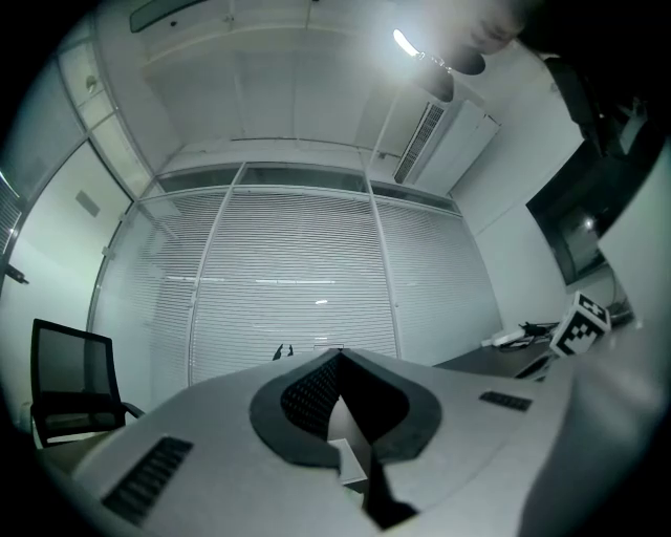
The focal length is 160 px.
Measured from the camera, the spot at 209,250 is 909 millimetres away.
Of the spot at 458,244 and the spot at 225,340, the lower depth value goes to the spot at 225,340.
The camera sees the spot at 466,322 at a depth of 1073 millimetres.
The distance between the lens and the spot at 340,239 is 1158 millimetres.
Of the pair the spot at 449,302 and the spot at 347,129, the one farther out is the spot at 347,129.
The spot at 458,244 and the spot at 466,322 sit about 805 millimetres from each other.
